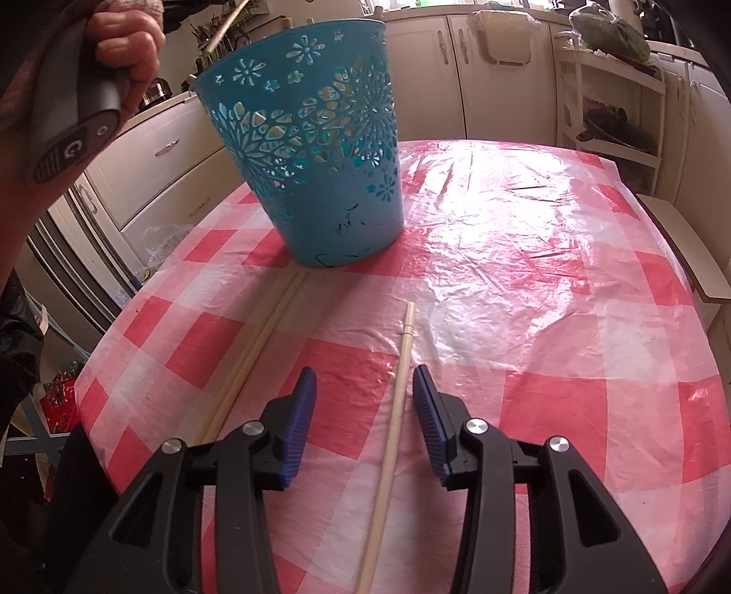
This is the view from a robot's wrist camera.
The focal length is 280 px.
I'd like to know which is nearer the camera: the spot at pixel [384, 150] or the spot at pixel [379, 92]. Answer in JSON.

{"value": "spot at pixel [379, 92]"}

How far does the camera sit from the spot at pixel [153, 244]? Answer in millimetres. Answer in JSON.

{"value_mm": 818}

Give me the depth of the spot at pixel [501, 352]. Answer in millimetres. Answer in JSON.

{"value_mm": 127}

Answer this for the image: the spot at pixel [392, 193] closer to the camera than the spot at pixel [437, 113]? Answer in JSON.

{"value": true}

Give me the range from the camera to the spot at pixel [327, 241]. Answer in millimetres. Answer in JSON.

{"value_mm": 185}

